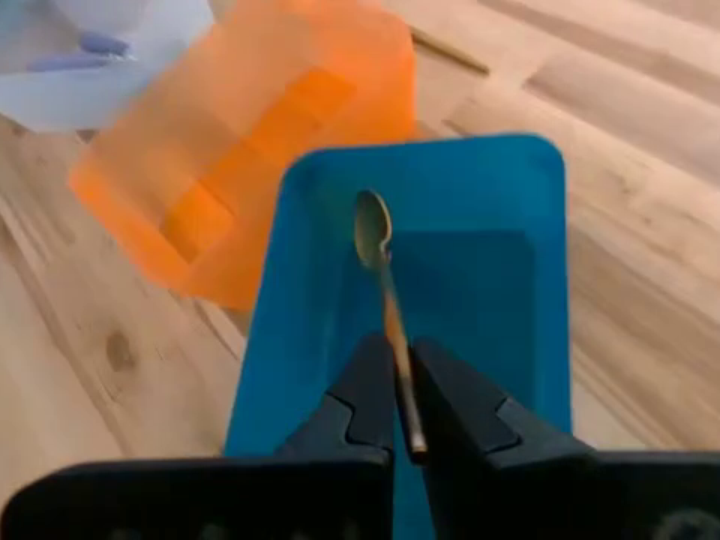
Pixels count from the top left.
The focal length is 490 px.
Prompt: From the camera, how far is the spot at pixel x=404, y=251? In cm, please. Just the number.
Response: 26.7

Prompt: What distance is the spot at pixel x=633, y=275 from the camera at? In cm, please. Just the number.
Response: 23.1

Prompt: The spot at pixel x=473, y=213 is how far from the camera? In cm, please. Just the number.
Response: 24.9

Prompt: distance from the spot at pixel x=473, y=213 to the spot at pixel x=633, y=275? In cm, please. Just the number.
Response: 8.2

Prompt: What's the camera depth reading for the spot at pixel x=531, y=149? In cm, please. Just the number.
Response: 20.2

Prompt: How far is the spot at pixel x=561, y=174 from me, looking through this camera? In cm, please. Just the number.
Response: 19.0

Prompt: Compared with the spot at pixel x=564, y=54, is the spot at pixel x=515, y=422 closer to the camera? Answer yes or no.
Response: Yes

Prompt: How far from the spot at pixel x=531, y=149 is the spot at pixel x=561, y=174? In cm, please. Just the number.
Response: 1.9

